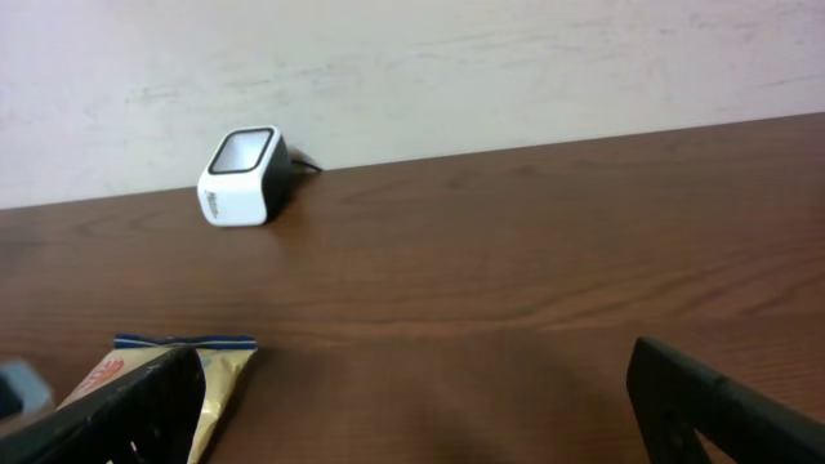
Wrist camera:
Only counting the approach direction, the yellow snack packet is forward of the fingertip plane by 169 mm.
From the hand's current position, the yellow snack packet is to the left.
